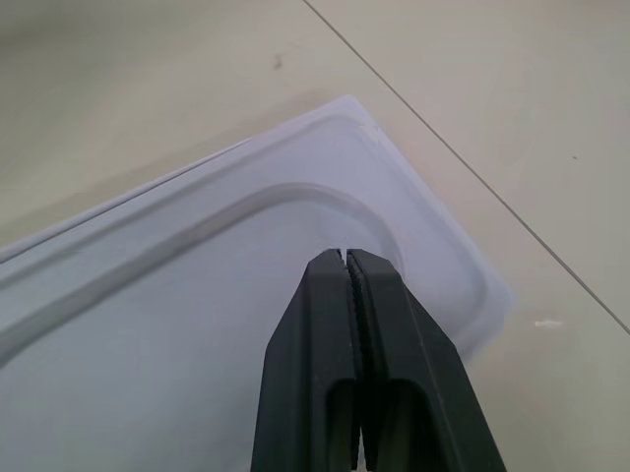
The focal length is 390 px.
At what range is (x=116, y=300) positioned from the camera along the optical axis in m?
0.099

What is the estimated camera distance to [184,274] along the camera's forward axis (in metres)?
0.106

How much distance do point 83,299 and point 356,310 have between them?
7.0 cm

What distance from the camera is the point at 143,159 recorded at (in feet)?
0.418

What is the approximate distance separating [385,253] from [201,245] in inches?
2.20

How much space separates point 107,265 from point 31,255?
22mm

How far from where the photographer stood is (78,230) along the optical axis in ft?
0.356

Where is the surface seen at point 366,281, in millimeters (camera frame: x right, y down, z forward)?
(11, 9, 73)

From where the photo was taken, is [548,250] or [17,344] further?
[548,250]

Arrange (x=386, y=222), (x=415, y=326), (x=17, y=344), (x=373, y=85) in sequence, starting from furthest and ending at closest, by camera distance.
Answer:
(x=373, y=85) → (x=386, y=222) → (x=17, y=344) → (x=415, y=326)

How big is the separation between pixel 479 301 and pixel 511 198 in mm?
57

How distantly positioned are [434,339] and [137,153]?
0.110 m

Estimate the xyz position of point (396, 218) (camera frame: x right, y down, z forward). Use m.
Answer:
(0.029, -0.006, 0.132)

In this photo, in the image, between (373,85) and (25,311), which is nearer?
(25,311)

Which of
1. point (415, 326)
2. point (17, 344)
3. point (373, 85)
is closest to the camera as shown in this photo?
point (415, 326)

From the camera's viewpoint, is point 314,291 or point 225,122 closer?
point 314,291

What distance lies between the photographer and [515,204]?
15.7 centimetres

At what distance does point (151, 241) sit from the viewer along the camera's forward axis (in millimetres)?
107

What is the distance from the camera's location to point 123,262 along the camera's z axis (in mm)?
103

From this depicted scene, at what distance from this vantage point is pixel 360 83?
0.176 metres

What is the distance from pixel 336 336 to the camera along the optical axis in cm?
6.3

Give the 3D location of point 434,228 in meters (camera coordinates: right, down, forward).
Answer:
(0.044, -0.002, 0.136)
